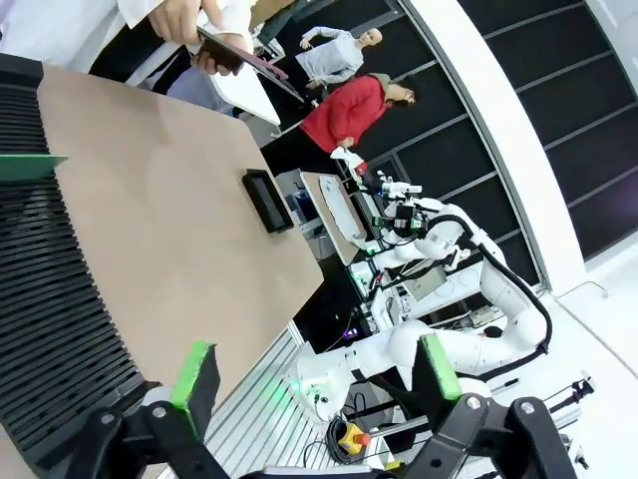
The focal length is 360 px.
- How long would a straight line from the spot at (467,191) to the spot at (78,89) be, in cm? No need to be exact. Just the number.
= 491
- Report the point-to-point distance between the spot at (601,87) and the spot at (252,443). In cm, please. No need to be exact. Just the number.
= 587
- Based on this photo, what's the distance between the spot at (515,247) and the spot at (92,150), in cm? No need to be exact. Just the number.
= 530
- By what amount is the spot at (601,87) deeper than the spot at (78,89), in cm? No need to be exact. Just the number.
= 326
- Okay, the spot at (467,191) versus the spot at (252,443): which one's closer to the camera?
= spot at (252,443)
- The spot at (515,247) or the spot at (333,286), which one's closer?
= spot at (333,286)
- Quick sanity check: the spot at (92,150) more than 80 centimeters out from the camera? True or false?
= false
